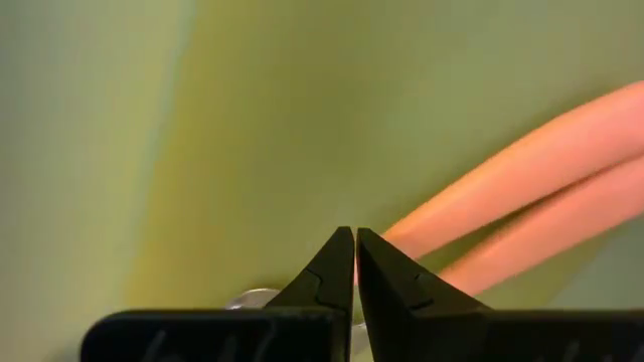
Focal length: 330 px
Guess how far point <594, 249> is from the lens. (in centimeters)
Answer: 11.9 cm or so.
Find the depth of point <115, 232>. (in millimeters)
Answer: The depth is 138 mm.
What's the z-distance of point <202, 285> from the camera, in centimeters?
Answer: Roughly 14.6 cm.
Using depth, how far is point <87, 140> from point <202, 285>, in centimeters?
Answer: Roughly 7.5 cm.
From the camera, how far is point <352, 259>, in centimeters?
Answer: It's 8.0 cm away.
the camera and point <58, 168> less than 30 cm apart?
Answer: Yes
